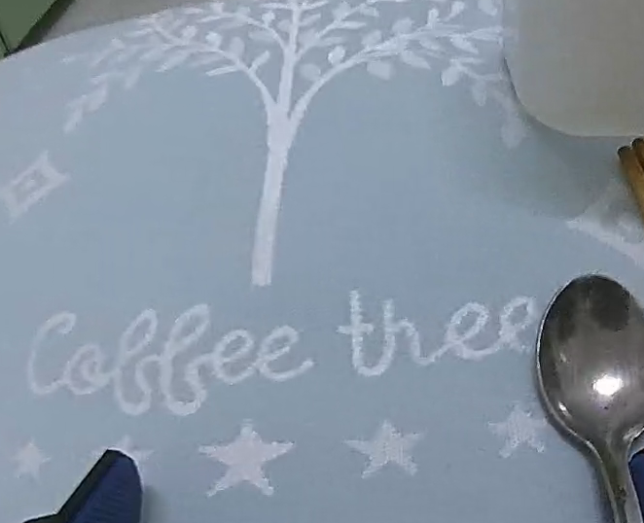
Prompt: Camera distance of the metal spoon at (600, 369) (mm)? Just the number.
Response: 110

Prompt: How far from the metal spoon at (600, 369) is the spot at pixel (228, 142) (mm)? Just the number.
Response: 127

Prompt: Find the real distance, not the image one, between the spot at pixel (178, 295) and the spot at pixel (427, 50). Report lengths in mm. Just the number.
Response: 121

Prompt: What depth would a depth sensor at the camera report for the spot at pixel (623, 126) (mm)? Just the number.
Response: 157

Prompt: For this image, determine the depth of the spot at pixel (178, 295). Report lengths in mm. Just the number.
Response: 149

